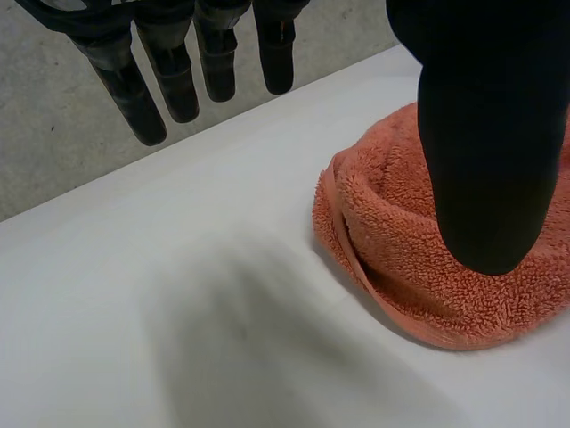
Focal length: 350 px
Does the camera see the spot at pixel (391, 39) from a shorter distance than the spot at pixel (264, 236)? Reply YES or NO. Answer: NO
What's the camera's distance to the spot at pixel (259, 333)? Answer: 21.6 cm
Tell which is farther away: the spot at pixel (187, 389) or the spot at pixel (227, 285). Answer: the spot at pixel (227, 285)
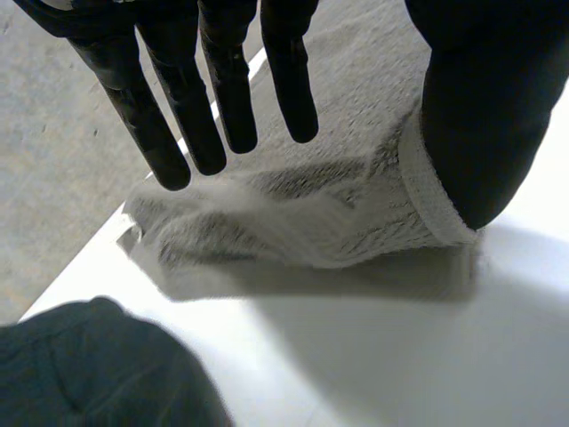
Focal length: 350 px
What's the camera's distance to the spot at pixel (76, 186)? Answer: 54.0 cm
